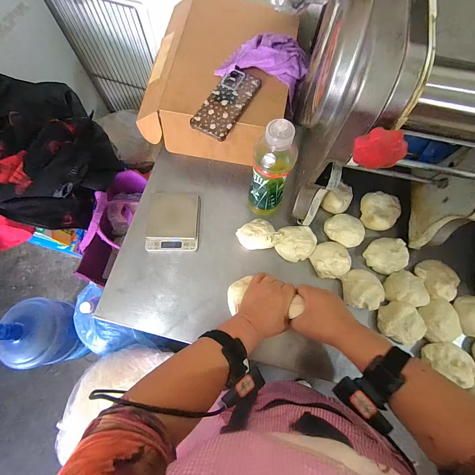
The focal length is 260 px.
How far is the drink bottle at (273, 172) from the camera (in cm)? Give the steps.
Opposite edges: (289, 121), (254, 212)
Real size across the view ≈ 17.1 cm
Apparent size = sqrt((289 - 254)^2 + (212 - 121)^2) = 97 px
Depth = focal length * real size / apparent size = 260 * 17.1 / 97 = 45.8 cm
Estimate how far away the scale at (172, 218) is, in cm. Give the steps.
Opposite edges: (172, 192), (172, 250)
Real size across the view ≈ 12.0 cm
Apparent size = 250 - 192 = 58 px
Depth = focal length * real size / apparent size = 260 * 12.0 / 58 = 53.8 cm
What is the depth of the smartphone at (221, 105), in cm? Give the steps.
Opposite edges: (247, 73), (205, 134)
Real size across the view ≈ 15.1 cm
Apparent size = sqrt((247 - 205)^2 + (134 - 73)^2) = 74 px
Depth = focal length * real size / apparent size = 260 * 15.1 / 74 = 53.1 cm
